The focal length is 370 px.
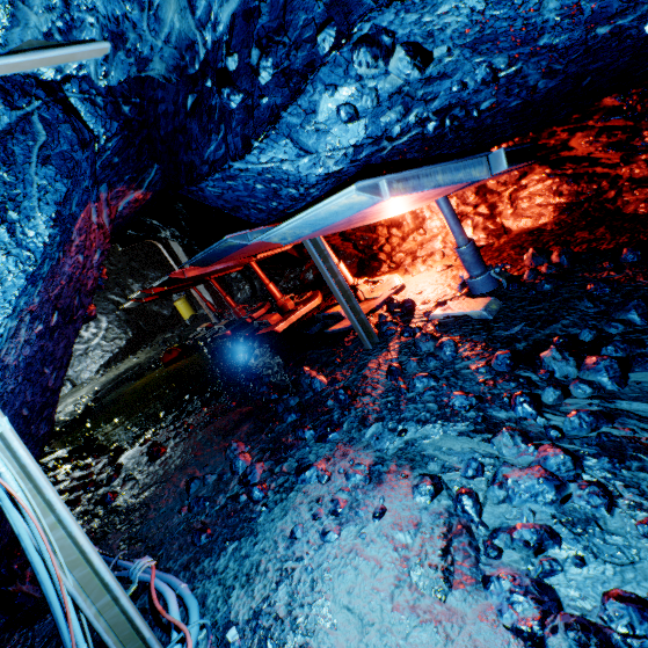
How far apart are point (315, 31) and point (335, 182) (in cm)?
106

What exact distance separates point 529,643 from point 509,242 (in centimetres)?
585

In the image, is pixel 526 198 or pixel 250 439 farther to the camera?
pixel 526 198

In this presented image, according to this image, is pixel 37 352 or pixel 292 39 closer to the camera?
pixel 292 39

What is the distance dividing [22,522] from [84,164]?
2366mm

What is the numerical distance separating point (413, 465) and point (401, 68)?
9.20 ft

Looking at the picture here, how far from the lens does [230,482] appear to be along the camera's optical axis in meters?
4.02

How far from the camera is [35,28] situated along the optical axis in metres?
2.07

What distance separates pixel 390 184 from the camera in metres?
2.95

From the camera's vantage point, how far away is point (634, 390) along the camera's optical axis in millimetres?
2846

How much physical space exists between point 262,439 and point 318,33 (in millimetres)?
4029

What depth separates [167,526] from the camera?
12.5ft

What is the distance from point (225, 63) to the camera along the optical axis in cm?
238

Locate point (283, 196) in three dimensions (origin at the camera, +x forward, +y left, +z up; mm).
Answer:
(3116, 345, 1060)

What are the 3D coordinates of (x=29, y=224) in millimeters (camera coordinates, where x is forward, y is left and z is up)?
(2307, 1875, 631)

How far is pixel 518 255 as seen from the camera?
18.6ft

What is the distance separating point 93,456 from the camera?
699cm

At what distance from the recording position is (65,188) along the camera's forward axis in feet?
8.08

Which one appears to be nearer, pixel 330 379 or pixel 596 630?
pixel 596 630

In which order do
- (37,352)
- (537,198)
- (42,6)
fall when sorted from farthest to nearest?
(537,198) → (37,352) → (42,6)

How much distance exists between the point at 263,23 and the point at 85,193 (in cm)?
176

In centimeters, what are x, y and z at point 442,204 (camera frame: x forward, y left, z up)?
(464, -144, 145)

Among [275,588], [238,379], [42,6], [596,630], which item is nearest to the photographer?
[596,630]
